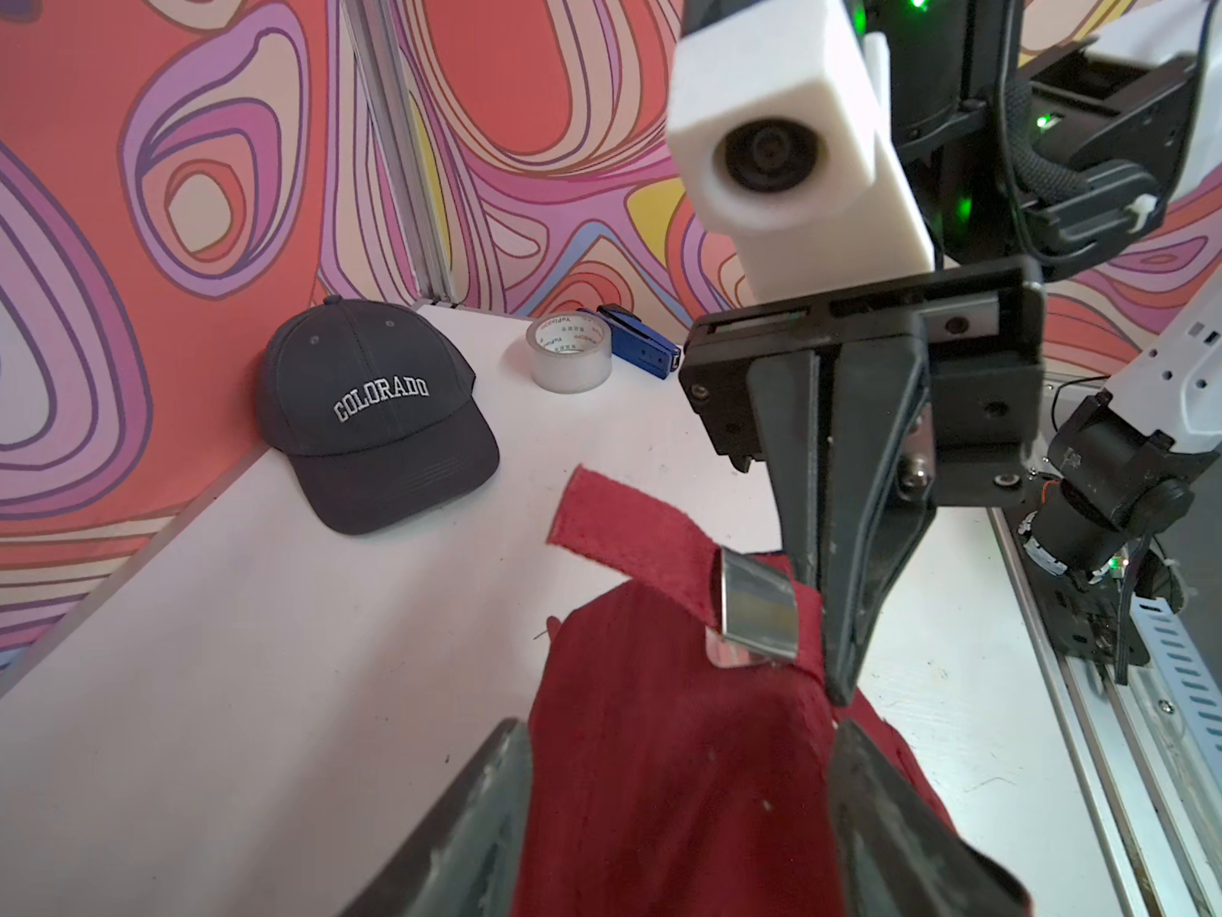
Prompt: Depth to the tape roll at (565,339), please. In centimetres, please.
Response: 62.7 centimetres

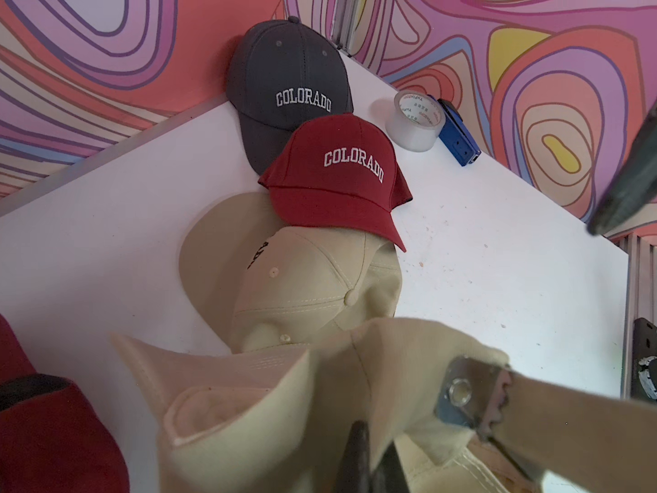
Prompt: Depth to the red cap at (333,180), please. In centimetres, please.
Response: 35.2 centimetres

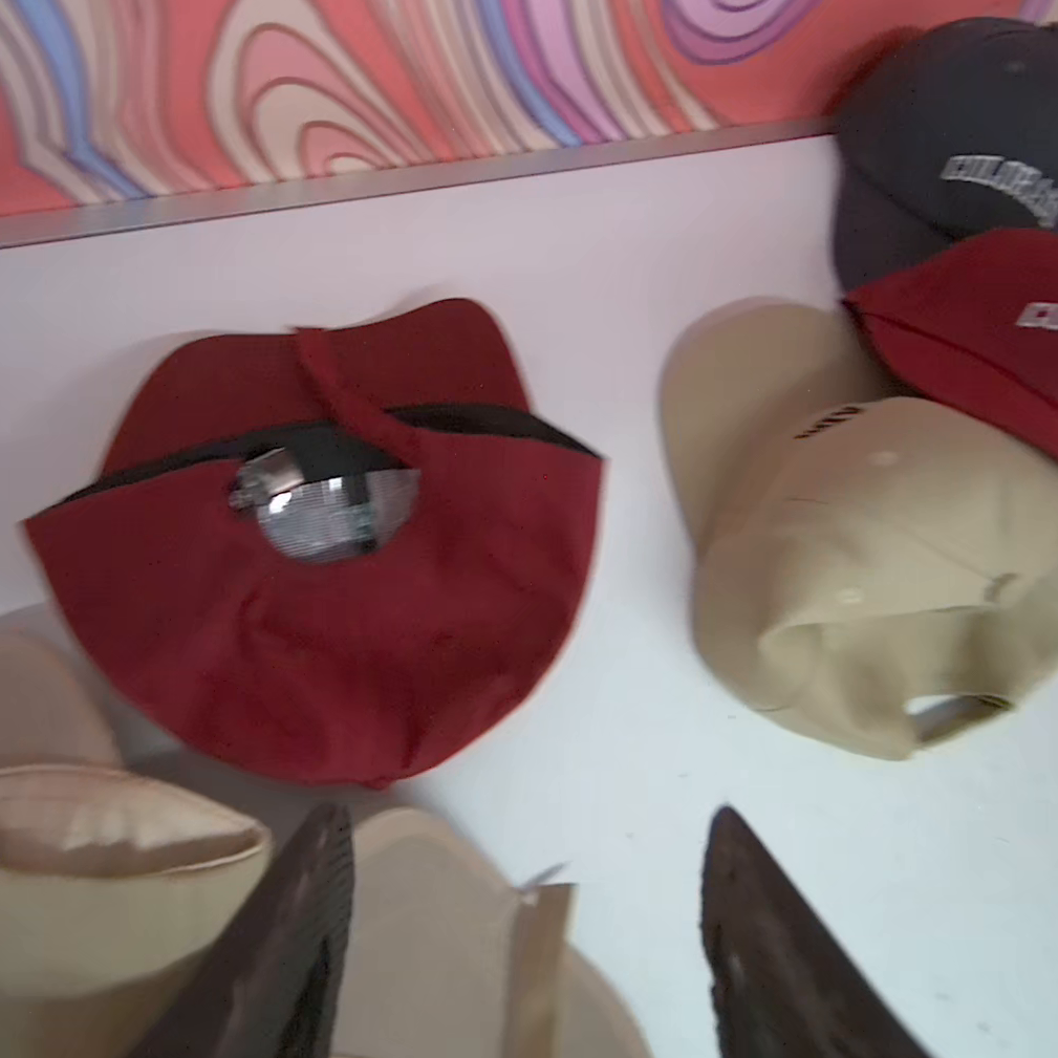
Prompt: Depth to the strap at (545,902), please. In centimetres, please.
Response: 29.3 centimetres

